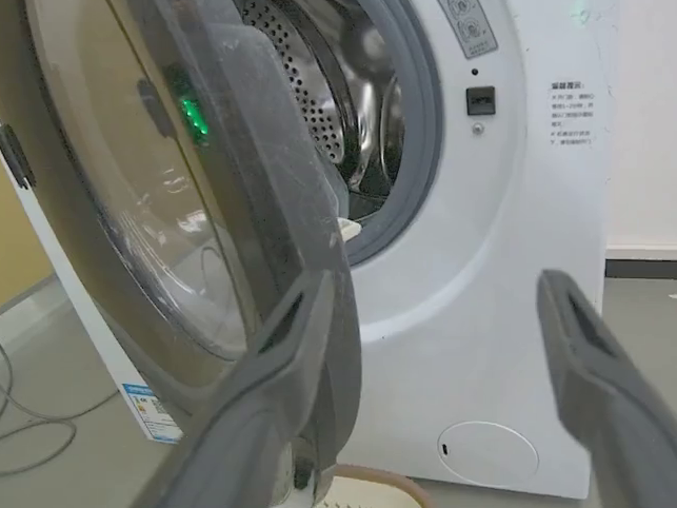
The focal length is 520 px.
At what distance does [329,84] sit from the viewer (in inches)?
32.95

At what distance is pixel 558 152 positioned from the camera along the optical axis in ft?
1.205

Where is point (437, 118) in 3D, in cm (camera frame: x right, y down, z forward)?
(8.1, -11.1, 41.3)

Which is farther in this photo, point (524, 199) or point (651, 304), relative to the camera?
point (651, 304)

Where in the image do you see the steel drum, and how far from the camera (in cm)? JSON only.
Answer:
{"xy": [320, 92], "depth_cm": 85.1}

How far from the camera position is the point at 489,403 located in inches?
20.54

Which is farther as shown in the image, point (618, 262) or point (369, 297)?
point (618, 262)

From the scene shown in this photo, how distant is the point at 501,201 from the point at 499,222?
1.8 centimetres

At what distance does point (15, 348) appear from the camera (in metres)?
1.192

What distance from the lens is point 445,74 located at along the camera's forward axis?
39.3 centimetres

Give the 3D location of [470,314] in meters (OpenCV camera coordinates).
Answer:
(0.124, 0.058, 0.474)

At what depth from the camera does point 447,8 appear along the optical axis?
367mm

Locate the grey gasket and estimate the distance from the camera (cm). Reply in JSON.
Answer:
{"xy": [417, 102], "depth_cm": 40.8}

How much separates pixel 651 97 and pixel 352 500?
0.737m

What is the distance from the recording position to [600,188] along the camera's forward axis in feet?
1.207

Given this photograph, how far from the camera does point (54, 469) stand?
2.746 feet

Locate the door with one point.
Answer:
[173, 145]

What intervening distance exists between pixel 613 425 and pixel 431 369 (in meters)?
0.471

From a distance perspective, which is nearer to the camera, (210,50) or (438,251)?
(210,50)

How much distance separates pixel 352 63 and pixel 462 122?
0.449m
